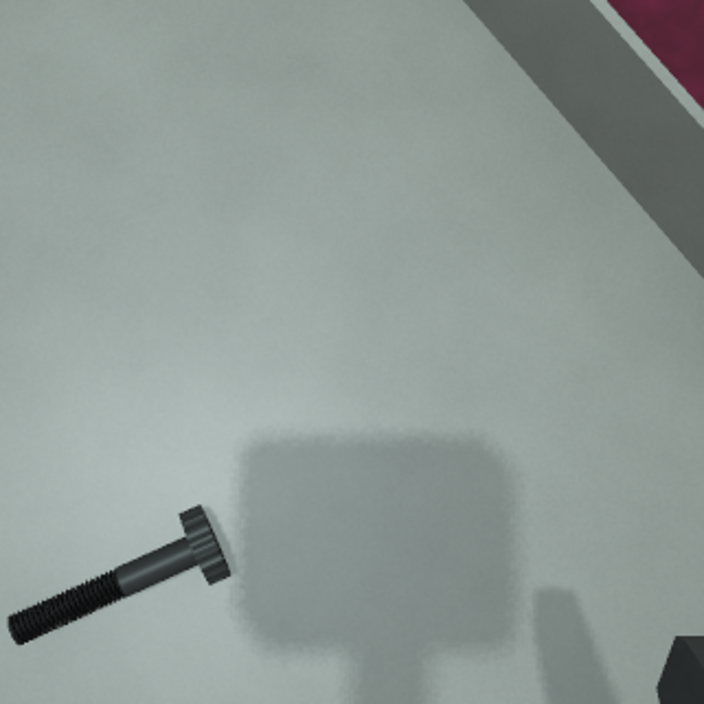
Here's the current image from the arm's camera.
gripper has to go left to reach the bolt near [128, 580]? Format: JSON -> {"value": true}
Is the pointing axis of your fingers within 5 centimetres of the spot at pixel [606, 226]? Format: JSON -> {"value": false}
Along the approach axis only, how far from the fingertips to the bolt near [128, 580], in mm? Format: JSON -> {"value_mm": 49}
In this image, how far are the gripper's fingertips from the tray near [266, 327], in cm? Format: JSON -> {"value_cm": 8.8}
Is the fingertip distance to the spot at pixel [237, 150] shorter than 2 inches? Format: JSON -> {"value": false}
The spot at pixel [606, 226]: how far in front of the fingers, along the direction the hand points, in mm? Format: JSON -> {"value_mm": 104}
